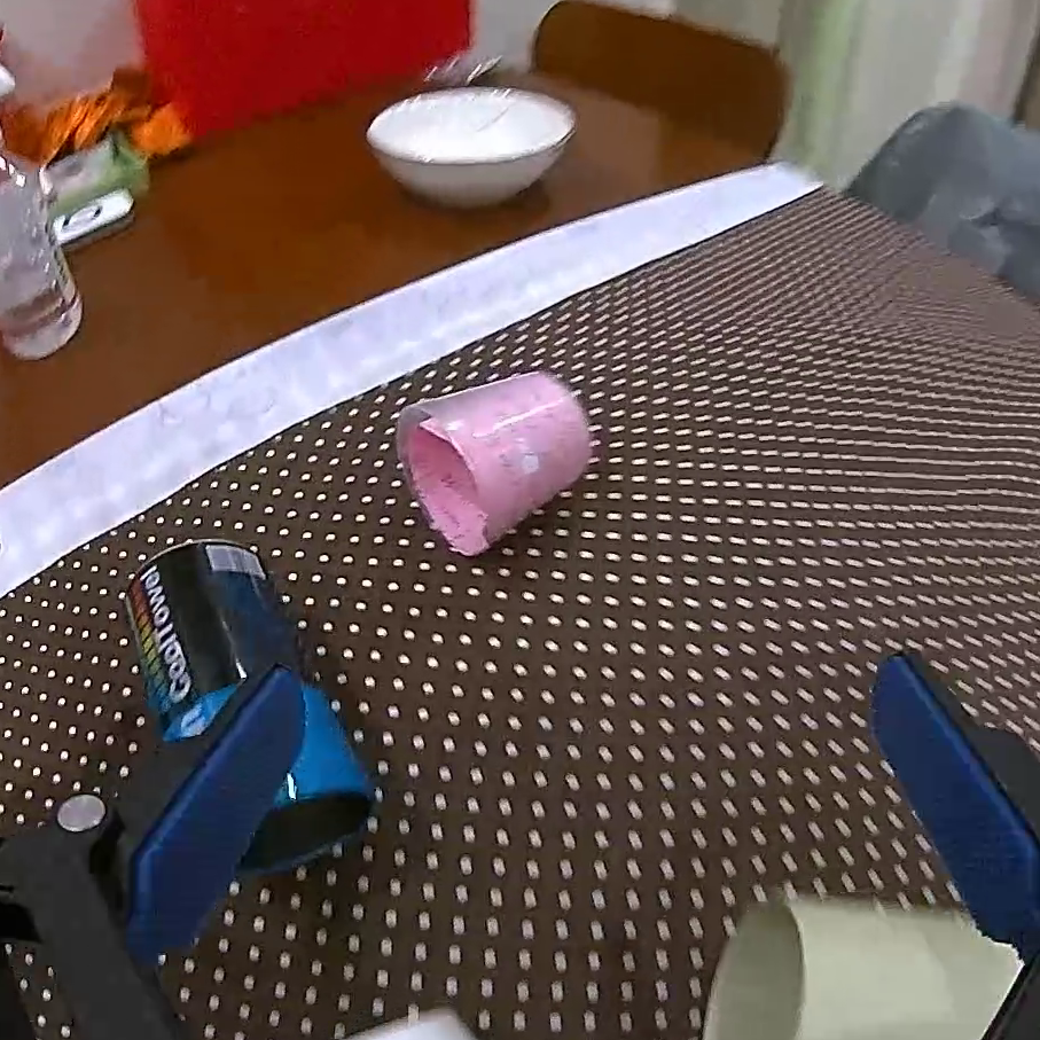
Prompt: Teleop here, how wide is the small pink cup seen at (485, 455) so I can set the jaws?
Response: roughly 2.4 inches

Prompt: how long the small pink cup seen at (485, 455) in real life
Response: roughly 3.5 inches

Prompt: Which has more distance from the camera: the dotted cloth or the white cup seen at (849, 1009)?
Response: the dotted cloth

